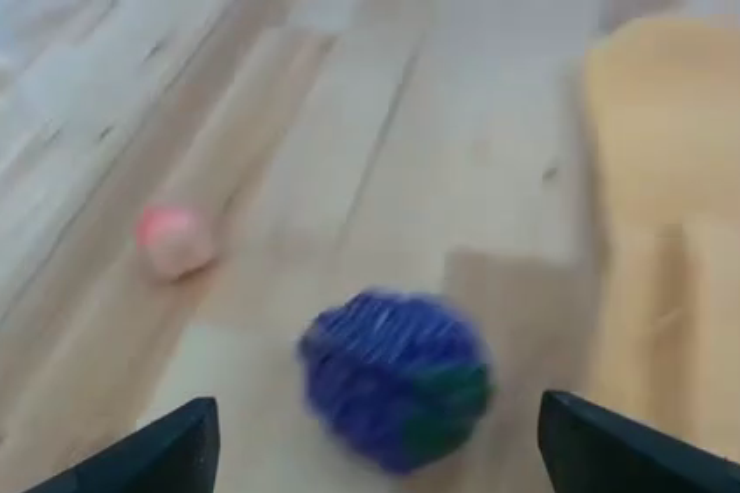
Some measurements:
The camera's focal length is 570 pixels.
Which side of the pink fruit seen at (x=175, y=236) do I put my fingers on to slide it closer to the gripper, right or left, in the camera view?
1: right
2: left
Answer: 2
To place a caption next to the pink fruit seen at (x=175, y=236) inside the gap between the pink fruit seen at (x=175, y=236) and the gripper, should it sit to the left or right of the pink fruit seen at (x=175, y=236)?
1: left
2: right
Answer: 2
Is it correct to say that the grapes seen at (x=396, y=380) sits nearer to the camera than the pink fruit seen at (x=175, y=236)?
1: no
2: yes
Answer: 2
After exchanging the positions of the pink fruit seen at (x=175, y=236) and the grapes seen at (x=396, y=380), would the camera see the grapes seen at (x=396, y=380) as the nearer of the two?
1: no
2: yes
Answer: 1
